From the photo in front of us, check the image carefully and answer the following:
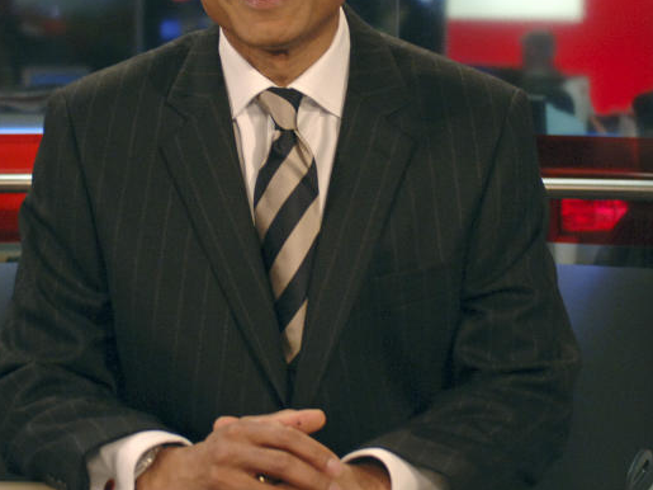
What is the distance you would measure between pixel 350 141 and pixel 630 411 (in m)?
1.71

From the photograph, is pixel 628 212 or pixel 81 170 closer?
pixel 81 170

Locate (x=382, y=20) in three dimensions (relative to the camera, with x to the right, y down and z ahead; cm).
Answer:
(16, -66, 411)

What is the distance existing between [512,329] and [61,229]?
51cm

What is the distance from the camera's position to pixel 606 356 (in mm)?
3089

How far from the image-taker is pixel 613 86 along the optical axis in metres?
3.93

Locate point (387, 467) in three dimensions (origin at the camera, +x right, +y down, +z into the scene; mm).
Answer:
(56, 204, 1316)

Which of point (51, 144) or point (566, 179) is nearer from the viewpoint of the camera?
point (51, 144)

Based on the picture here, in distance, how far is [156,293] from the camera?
61.1 inches

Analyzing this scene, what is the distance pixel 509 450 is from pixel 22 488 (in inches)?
18.9

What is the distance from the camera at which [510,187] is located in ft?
5.15

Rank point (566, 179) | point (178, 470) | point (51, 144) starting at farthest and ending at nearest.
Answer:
point (566, 179) > point (51, 144) > point (178, 470)

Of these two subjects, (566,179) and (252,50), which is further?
(566,179)

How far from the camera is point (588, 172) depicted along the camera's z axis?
3.35m

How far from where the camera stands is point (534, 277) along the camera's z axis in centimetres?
155

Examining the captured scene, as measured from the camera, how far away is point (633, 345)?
3085 millimetres

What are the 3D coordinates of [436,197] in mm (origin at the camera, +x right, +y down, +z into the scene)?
(121, -53, 1549)

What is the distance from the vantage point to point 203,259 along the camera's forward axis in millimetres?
1548

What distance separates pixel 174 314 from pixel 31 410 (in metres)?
0.19

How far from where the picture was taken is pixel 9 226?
3.29m

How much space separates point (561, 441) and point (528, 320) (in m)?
0.13

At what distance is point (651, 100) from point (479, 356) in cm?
252

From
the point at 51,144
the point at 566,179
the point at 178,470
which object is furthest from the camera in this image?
the point at 566,179
